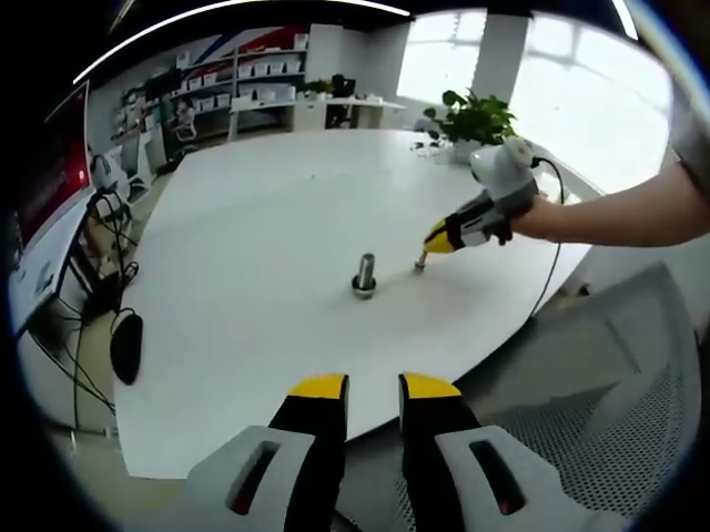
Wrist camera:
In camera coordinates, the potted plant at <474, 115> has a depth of 74.3 centimeters.
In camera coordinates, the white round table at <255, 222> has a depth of 43.1 centimeters.
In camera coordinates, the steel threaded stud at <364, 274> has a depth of 31.0 centimeters.
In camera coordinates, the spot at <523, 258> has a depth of 47.2 centimeters.
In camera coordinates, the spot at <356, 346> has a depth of 28.3 centimeters.
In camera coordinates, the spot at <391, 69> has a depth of 322.9 centimeters.
